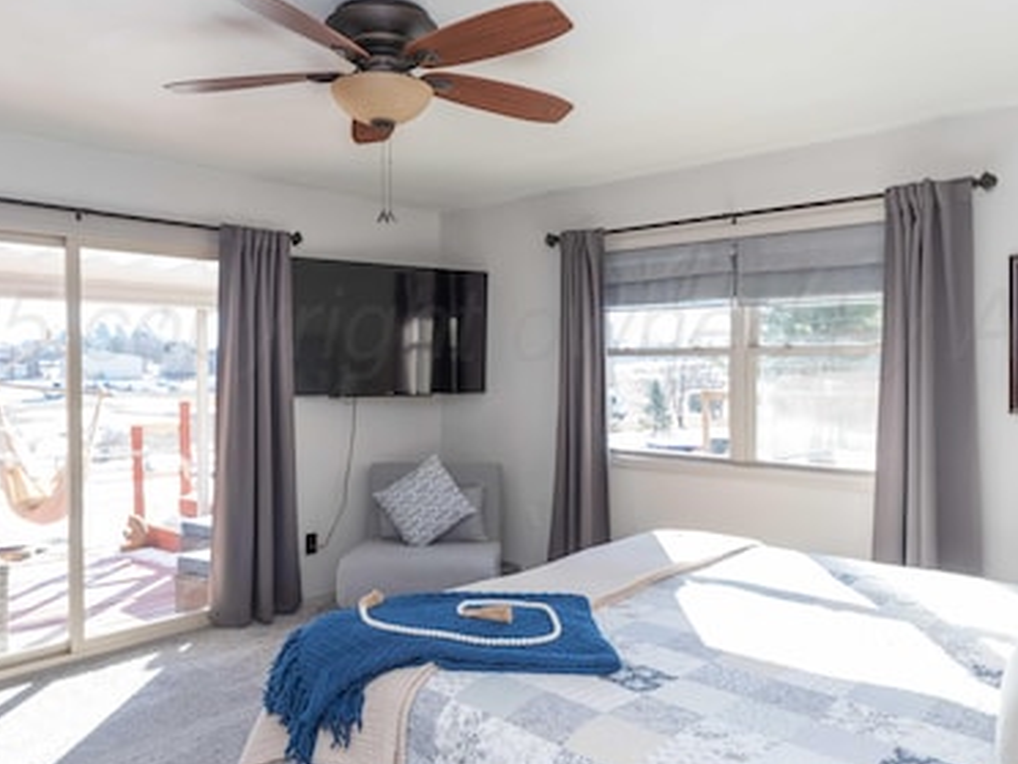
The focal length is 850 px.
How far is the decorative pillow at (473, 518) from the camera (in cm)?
468.4
